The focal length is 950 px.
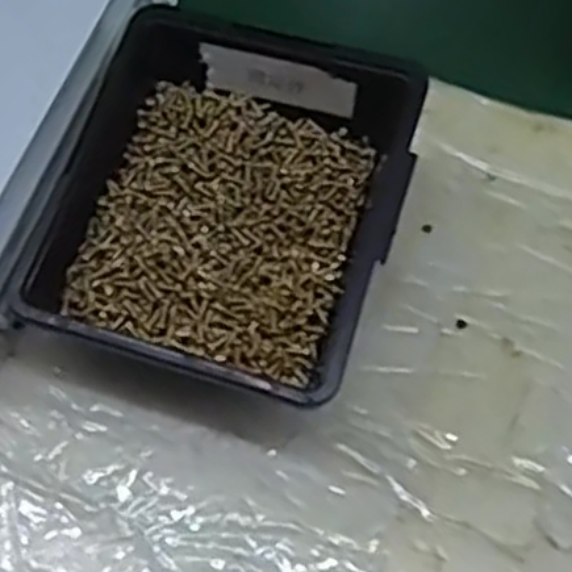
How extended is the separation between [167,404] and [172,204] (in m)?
0.077

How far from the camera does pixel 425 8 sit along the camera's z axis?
1.253m

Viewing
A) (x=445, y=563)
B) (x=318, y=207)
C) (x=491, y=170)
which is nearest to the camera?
(x=445, y=563)

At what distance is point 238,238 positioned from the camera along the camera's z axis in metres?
0.367

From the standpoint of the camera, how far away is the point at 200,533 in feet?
1.112

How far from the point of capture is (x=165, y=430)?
0.359 metres

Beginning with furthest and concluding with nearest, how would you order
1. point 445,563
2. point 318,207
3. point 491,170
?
point 491,170
point 318,207
point 445,563

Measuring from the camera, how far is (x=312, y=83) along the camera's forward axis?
378 mm

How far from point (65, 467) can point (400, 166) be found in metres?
0.165

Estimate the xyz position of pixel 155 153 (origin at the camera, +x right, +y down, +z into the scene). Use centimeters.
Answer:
(-5.2, -5.4, 37.7)

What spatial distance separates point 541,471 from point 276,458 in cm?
9.5

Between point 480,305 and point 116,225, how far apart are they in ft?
0.485

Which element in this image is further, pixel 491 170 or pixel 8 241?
pixel 491 170

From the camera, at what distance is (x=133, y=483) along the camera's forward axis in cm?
34.7

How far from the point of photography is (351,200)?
0.369m

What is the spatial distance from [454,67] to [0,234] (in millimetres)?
1025

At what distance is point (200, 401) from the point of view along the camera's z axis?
0.365 meters

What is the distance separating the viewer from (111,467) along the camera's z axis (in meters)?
0.349

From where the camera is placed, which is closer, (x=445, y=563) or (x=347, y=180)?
(x=445, y=563)

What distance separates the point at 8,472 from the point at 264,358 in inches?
4.12

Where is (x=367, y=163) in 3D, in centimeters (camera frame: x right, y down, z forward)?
(3.3, -4.9, 38.2)

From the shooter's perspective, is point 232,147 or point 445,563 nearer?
point 445,563

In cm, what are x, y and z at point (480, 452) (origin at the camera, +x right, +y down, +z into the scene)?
(7.0, 6.0, 35.5)
